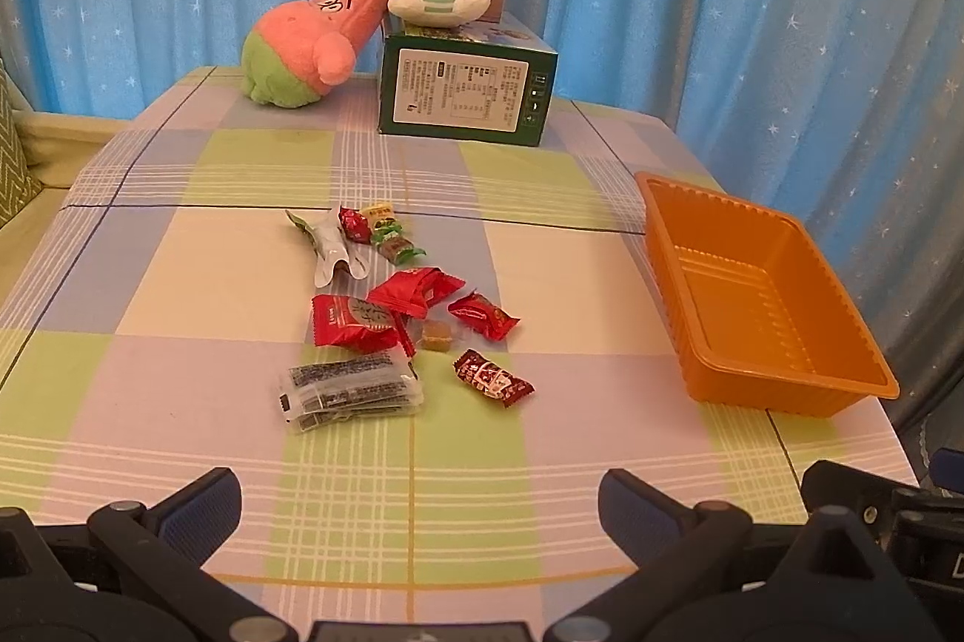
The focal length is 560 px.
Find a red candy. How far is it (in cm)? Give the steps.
Pixel: (493, 379)
Opposite edges: (456, 359), (521, 399)
Apparent size = √((521 - 456)² + (399 - 359)²) = 76 px
Physical size ≈ 5.1 cm
Distance = focal length · physical size / apparent size = 560 · 5.1 / 76 = 37.6 cm
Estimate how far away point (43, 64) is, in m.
1.052
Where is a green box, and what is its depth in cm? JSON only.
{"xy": [469, 86], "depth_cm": 60.2}
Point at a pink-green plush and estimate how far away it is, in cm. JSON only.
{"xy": [310, 57], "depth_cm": 60.6}
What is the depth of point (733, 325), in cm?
46.2
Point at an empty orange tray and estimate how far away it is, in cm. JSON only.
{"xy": [762, 301], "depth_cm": 49.8}
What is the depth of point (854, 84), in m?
0.713
